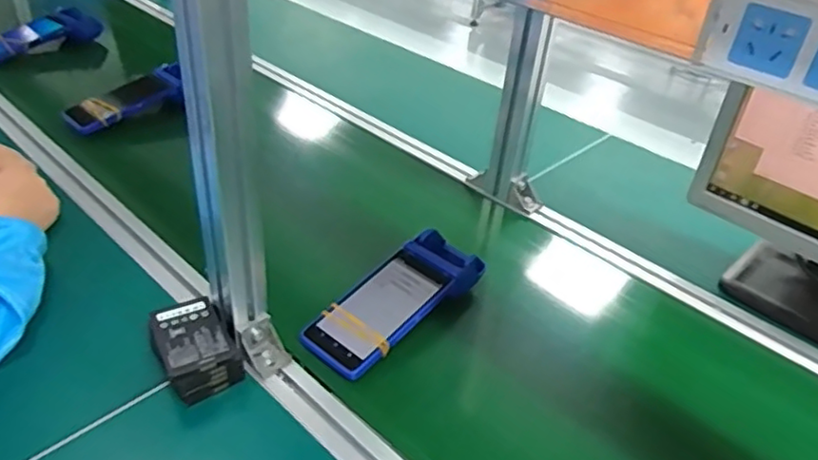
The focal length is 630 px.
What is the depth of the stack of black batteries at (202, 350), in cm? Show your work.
Endpoints: (174, 305), (218, 393)
Actual size: about 9.5 cm
Apparent size = sqrt((218 - 174)^2 + (393 - 305)^2) = 98 px
Distance from the camera = focal length * actual size / apparent size = 630 * 9.5 / 98 = 61.1 cm
